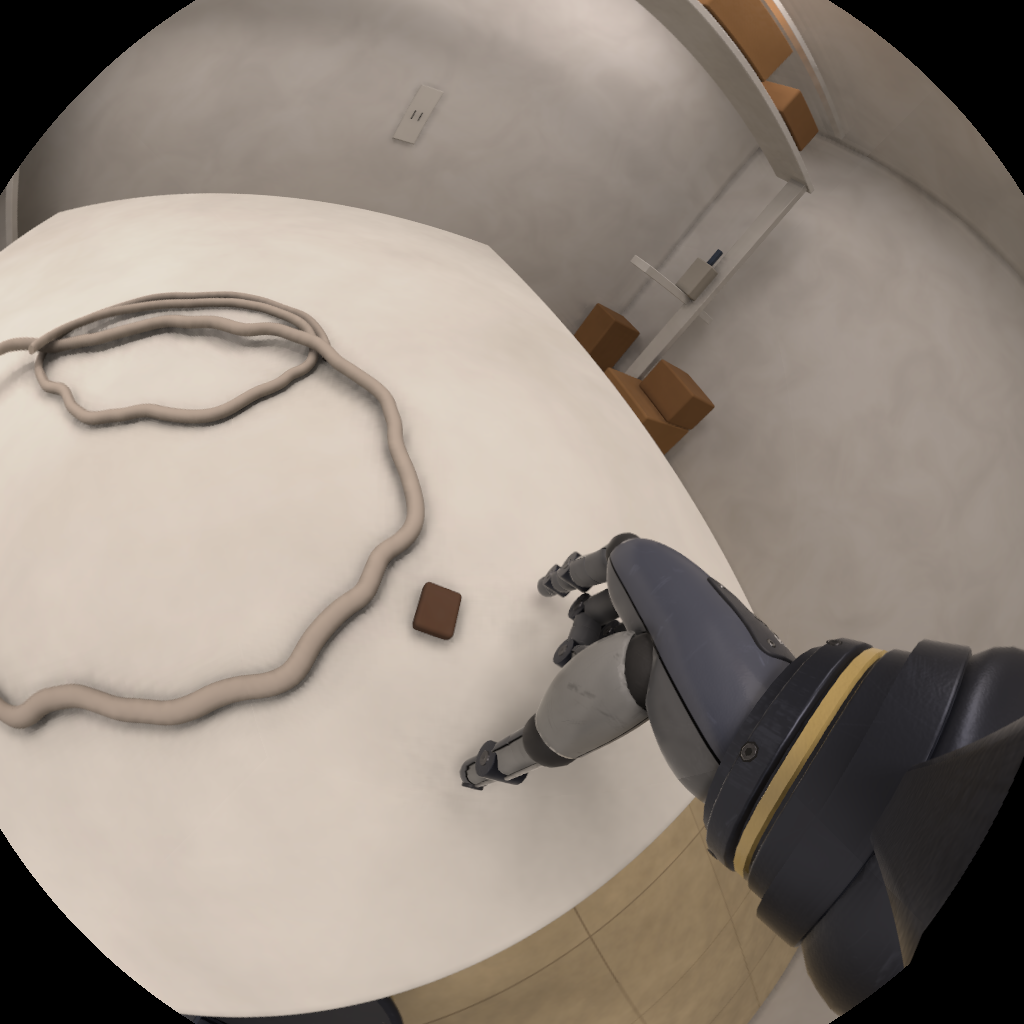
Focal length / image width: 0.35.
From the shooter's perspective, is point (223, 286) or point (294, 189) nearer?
point (223, 286)

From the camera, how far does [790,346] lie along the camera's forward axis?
60.97 inches

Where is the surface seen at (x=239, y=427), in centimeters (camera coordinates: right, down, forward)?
(-19.2, -6.0, 20.1)

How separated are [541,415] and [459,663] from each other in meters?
0.289

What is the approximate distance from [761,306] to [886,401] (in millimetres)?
974

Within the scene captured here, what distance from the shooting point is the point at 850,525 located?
1.362m

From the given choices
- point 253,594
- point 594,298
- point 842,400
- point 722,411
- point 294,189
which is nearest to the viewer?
point 253,594

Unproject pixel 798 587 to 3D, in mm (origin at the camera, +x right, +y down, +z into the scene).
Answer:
(1666, 439, 1620)

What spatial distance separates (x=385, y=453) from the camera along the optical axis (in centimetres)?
25.6

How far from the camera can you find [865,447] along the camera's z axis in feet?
4.142

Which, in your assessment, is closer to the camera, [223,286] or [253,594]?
[253,594]

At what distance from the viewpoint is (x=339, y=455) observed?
234 millimetres

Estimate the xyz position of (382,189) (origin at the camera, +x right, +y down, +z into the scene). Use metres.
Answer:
(-0.653, -1.626, 1.233)

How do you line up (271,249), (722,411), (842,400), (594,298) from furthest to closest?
(594,298)
(722,411)
(842,400)
(271,249)

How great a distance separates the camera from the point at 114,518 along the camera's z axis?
12.0 centimetres

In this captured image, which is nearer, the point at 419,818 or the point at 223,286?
the point at 419,818

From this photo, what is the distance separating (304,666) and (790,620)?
238.1 centimetres

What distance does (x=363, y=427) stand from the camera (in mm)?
259

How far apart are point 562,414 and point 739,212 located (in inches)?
108.22

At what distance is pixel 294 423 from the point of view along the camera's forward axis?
0.747 feet

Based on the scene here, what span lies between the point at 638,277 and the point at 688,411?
1.347m

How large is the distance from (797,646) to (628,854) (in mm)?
2244

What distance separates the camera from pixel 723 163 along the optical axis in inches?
54.41
